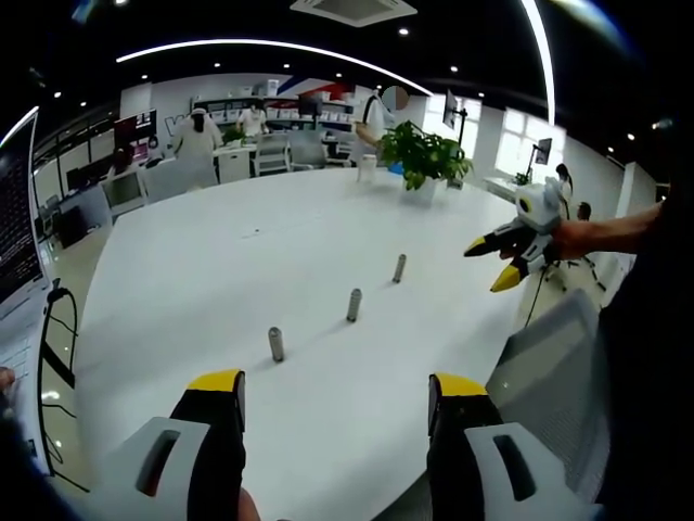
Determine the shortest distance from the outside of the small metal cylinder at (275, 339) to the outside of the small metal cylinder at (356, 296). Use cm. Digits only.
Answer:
11
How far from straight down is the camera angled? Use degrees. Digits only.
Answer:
58
